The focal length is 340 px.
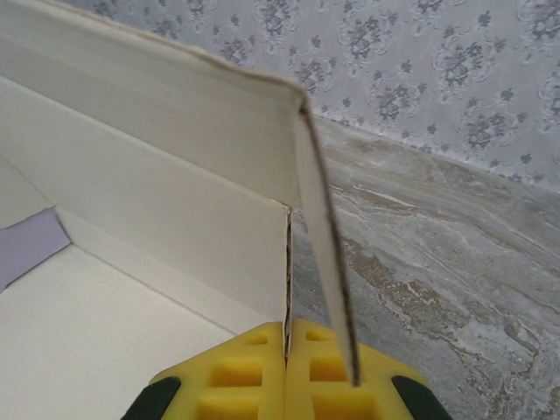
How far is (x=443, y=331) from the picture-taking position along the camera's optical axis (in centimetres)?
25.1

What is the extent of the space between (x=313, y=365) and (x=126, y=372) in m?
0.169

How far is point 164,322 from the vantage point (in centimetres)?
22.2

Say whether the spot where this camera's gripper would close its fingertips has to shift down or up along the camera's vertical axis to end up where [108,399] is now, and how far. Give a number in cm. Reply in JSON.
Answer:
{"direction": "down", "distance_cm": 6.8}

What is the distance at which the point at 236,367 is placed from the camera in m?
0.072

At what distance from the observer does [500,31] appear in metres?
0.349

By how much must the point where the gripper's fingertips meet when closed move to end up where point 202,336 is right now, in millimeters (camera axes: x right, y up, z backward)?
(-51, -45, -124)

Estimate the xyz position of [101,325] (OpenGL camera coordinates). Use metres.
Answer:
(-0.115, -0.074, -0.216)

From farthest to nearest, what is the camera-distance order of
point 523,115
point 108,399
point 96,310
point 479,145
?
point 479,145, point 523,115, point 96,310, point 108,399

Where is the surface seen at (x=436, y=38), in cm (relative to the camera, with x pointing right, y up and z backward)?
(17.2, 19.0, -37.5)

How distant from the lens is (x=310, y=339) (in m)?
0.081

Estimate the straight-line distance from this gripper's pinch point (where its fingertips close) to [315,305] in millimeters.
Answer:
166

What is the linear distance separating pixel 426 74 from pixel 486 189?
15.0cm

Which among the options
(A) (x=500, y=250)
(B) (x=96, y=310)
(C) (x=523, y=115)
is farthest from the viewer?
(C) (x=523, y=115)

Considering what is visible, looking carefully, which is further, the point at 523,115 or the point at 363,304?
the point at 523,115

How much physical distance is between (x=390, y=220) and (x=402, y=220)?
0.044ft

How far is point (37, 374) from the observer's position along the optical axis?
7.47 inches

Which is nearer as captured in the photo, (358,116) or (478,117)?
(478,117)

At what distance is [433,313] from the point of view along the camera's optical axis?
0.855 feet

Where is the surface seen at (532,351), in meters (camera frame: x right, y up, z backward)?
(0.184, -0.103, -0.248)

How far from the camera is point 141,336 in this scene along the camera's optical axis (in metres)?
0.213

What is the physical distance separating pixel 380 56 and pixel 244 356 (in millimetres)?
420

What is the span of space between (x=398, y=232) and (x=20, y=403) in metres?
0.296

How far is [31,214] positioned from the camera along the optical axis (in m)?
0.226

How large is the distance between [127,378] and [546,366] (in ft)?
0.920

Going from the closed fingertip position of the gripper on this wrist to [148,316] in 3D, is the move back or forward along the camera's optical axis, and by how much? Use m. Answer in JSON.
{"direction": "forward", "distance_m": 0.131}
